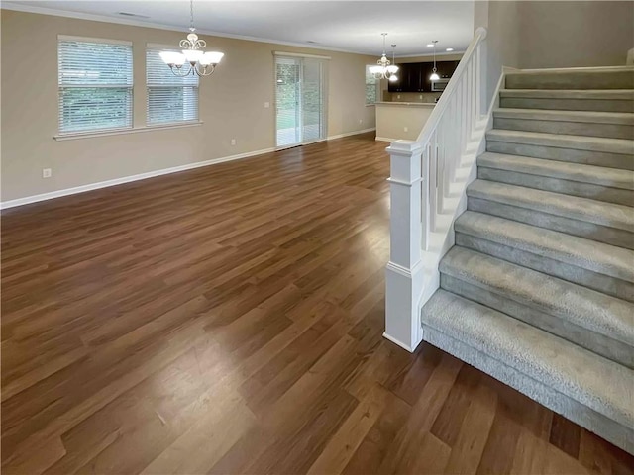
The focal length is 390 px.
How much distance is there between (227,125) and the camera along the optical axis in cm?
787

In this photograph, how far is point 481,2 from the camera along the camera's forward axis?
313 cm

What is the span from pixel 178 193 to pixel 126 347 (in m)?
3.70

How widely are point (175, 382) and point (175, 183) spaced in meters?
4.75

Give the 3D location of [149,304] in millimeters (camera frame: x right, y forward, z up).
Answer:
(-1174, 2760, -468)

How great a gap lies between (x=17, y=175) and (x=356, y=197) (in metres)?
4.39

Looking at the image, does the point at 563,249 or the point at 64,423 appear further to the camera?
the point at 563,249

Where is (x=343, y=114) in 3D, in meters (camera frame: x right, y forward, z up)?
(0.75, 11.33, 3.54)

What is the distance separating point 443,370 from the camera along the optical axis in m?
2.06

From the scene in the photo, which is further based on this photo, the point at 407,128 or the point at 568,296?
the point at 407,128

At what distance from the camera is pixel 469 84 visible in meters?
2.79

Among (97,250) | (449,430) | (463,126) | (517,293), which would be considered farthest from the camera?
(97,250)

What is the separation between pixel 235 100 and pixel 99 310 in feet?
20.2

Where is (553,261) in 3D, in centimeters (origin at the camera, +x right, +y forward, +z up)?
(128, 214, -13)

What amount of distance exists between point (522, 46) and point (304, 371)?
432 cm

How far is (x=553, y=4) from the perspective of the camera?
14.8ft

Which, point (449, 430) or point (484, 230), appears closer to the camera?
point (449, 430)

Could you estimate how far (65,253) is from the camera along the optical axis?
144 inches

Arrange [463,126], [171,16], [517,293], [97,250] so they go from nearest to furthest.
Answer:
[517,293]
[463,126]
[97,250]
[171,16]

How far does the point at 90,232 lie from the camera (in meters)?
4.20

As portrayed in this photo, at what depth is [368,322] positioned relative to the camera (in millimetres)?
2508

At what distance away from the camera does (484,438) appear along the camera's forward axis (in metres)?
1.65

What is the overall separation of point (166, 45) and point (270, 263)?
4.98m
